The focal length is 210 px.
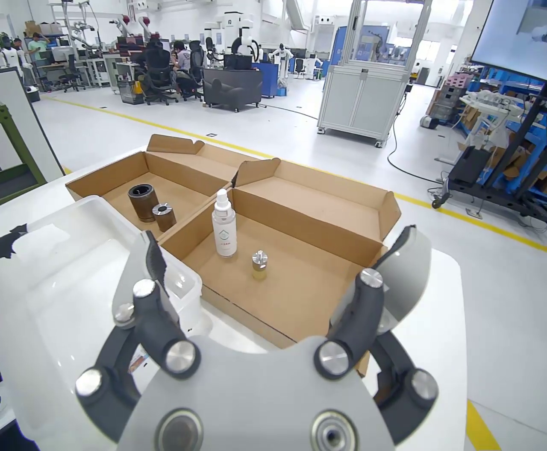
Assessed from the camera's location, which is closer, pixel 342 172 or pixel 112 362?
pixel 112 362

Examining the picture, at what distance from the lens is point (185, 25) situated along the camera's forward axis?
5021mm

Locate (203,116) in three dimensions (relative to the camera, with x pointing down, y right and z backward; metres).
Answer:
(-1.509, -0.934, -3.111)

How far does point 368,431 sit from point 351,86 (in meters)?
2.665

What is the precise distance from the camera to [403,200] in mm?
1612

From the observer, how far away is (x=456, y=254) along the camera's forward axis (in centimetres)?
119.1

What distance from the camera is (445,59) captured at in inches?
156.64

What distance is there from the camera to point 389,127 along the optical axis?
84.61 inches

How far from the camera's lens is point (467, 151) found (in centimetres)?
151.0

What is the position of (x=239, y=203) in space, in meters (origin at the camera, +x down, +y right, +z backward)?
(-0.027, -0.058, -0.469)

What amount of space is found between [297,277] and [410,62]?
8.039 ft

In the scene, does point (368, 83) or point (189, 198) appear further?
point (368, 83)

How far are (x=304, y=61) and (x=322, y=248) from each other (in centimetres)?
619.2

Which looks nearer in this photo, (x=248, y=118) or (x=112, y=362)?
(x=112, y=362)

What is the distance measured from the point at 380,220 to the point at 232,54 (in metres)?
3.680

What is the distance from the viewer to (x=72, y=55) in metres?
4.038

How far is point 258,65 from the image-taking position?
3.648m

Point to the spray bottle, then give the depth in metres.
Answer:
(224, 229), 0.346 metres
